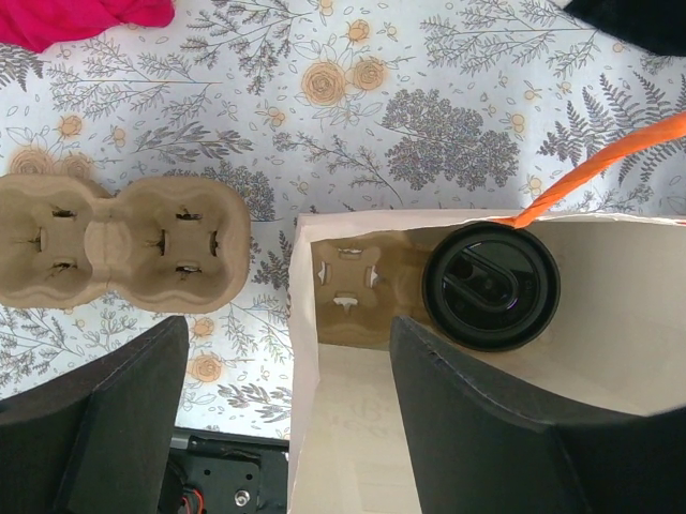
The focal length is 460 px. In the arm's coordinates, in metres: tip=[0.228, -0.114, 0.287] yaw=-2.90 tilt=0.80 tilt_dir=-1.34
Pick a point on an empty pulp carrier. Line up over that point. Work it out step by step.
Empty pulp carrier: pixel (112, 243)
Where the gripper would land: (291, 259)
Gap right in the picture ~ -0.139 m
Gap up in the picture ~ 0.017 m
Picture right, in the arm's axes = (cos(yaw), sin(yaw)) = (cos(-2.90), sin(-2.90)) = (-0.971, -0.239)
Picture up, in the arm's axes = (-sin(yaw), cos(yaw)) = (0.239, -0.971)
Move = gap right * picture right + gap up * picture up = -0.139 * (-0.971, -0.239) + 0.017 * (0.239, -0.971) = (0.139, 0.017) m
Goal = tip + move = (0.228, -0.114) + (0.139, 0.017) = (0.367, -0.097) m
Length of the move = sqrt(0.139**2 + 0.017**2) = 0.140 m
Already lined up (within 0.02 m)? 0.140 >= 0.02, so no
